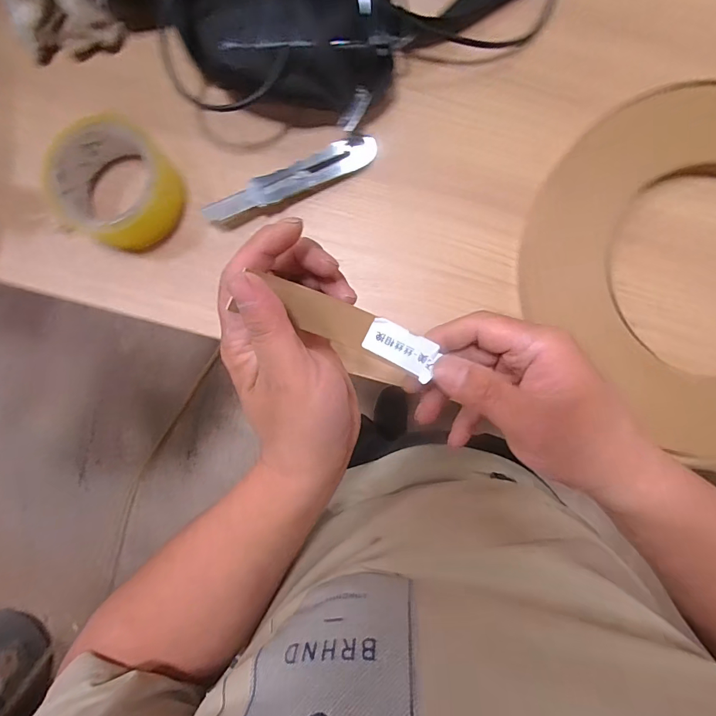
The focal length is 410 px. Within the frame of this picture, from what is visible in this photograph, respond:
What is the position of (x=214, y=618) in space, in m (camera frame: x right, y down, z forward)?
(-0.086, 0.156, 0.248)

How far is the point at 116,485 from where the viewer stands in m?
1.25

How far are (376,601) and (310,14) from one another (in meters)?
0.42

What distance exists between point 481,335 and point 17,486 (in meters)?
1.59

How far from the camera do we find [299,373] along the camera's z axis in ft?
0.65

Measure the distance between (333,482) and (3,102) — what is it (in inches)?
19.24

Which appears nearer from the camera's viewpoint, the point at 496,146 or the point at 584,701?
the point at 584,701

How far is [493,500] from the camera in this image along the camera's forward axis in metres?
0.29

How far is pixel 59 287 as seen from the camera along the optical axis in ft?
1.25

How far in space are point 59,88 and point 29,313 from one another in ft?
3.90

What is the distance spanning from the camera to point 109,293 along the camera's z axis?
38.3 cm

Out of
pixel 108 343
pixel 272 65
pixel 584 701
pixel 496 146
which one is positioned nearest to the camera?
pixel 584 701

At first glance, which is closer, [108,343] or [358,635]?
[358,635]

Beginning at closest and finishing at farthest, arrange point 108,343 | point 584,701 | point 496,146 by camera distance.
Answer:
point 584,701 → point 496,146 → point 108,343

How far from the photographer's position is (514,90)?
37.9 cm

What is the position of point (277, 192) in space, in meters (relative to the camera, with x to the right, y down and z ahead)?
(-0.073, -0.150, 0.373)

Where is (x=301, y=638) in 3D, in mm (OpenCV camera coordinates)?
(-25, 124, 183)

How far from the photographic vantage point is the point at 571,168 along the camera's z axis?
0.36m

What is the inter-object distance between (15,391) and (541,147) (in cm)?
159.2

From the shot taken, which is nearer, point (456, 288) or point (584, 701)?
point (584, 701)

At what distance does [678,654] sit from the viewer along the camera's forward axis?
0.19 meters

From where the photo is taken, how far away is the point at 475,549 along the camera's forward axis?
9.69 inches

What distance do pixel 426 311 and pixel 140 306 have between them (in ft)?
0.87
